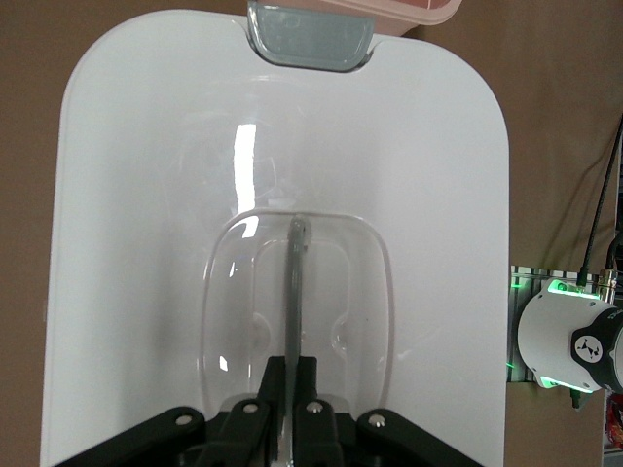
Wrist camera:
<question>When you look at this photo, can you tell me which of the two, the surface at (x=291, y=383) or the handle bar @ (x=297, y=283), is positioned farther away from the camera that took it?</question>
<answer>the handle bar @ (x=297, y=283)</answer>
